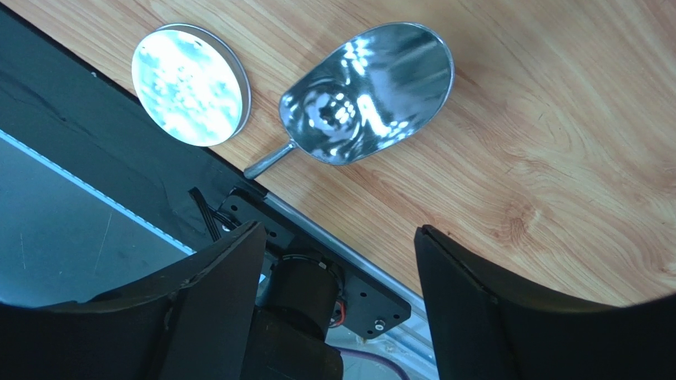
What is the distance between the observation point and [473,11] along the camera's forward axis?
0.195 meters

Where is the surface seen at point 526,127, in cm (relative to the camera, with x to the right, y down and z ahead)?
(12.0, -3.9, 22.5)

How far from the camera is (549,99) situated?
0.695ft

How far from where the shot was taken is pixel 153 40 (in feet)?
0.770

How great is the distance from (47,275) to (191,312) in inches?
20.41

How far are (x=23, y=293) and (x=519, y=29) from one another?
2.192ft

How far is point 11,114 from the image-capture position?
12.16 inches

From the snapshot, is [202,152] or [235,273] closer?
[235,273]

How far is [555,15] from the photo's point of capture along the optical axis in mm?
188

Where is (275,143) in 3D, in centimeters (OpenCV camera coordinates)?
(-4.8, -3.6, 27.4)

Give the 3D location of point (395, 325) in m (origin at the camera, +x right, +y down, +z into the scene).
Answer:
(0.058, 0.135, 0.357)

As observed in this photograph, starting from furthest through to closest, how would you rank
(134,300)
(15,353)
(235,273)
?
(235,273), (134,300), (15,353)

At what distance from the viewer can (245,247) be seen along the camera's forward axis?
0.118 m

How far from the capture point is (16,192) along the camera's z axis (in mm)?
372

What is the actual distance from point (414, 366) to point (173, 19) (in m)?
0.398

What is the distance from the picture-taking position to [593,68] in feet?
0.648

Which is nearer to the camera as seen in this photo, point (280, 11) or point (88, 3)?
point (280, 11)

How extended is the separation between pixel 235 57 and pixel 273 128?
55 millimetres

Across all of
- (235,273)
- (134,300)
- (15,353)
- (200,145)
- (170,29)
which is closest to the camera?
(15,353)

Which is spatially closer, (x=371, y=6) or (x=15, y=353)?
(x=15, y=353)

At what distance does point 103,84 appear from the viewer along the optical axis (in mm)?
274

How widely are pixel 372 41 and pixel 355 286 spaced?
23.9cm

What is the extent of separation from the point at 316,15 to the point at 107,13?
0.489ft
